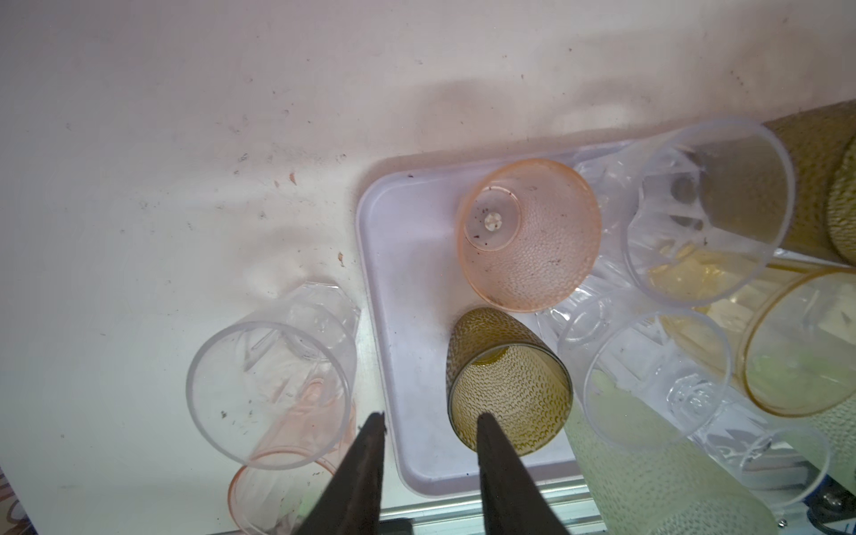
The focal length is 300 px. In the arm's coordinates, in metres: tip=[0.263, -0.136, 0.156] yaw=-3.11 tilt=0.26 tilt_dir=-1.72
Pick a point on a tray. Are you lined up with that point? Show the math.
Tray: pixel (420, 292)
Going straight down, the gripper lands at: (417, 291)
Offset right in the image ≈ 0.002 m
Offset up in the image ≈ -0.001 m
Image right, in the arm's axes = (cos(yaw), sin(yaw)) = (cos(-3.11), sin(-3.11)) = (-1.000, -0.032)
Image up, in the arm's axes = (-sin(yaw), cos(yaw)) = (0.032, -1.000)
Move = offset right * image right + offset up * image up = 0.002 * (-1.000, -0.032) + (-0.001) * (0.032, -1.000) = (-0.002, 0.001) m
Goal = tip + move = (0.263, -0.136) + (-0.002, 0.001) = (0.261, -0.135) m
Length of the move = sqrt((-0.002)^2 + 0.001^2) = 0.002 m
Lined up (within 0.02 m)? 0.002 < 0.02, so yes
